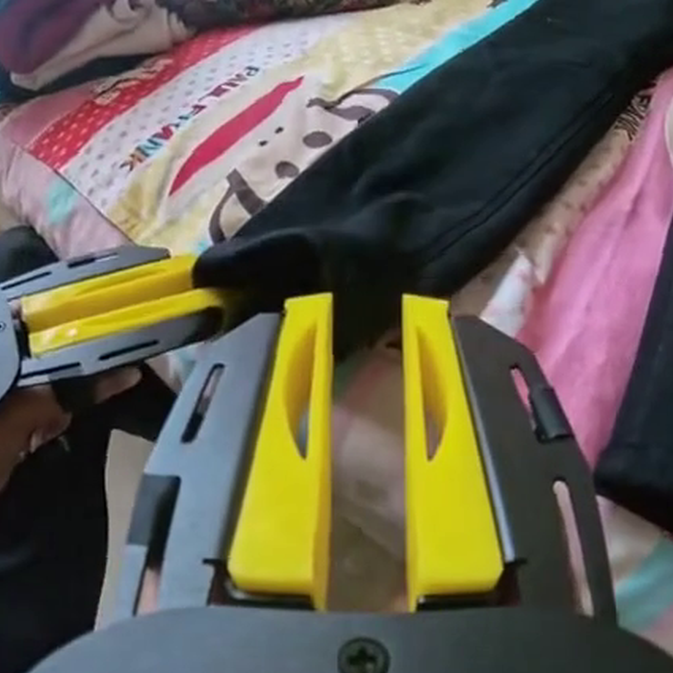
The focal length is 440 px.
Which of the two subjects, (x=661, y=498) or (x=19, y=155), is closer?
(x=661, y=498)

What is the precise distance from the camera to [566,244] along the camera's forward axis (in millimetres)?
264

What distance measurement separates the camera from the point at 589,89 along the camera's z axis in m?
0.323

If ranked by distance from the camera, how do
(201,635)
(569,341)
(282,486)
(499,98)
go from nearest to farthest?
(201,635) < (282,486) < (569,341) < (499,98)

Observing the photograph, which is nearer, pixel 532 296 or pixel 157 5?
pixel 532 296

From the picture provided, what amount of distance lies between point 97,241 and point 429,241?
0.947 ft

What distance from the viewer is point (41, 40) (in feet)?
1.408

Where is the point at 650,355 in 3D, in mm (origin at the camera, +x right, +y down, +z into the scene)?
(161, 11, 194)

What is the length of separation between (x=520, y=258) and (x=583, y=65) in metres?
0.271

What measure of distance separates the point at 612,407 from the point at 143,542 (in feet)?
0.709

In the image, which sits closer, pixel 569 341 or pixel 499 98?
pixel 569 341

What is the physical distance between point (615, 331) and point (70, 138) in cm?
53.9

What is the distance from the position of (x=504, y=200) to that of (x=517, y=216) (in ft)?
0.045

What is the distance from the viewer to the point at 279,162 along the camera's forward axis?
1.097 ft

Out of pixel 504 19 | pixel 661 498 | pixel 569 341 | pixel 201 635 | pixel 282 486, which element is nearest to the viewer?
pixel 201 635

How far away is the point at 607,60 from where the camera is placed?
344 millimetres

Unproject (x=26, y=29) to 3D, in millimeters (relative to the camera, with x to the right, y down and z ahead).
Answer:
(-407, -387, 406)

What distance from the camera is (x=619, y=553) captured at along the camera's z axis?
17.9 cm

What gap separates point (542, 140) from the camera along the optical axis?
293 mm

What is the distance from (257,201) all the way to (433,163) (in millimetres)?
129

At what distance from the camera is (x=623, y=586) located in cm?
17.7

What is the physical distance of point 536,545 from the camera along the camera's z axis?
6.2 cm

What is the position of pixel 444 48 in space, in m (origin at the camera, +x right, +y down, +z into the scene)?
(0.110, -0.299, 0.394)
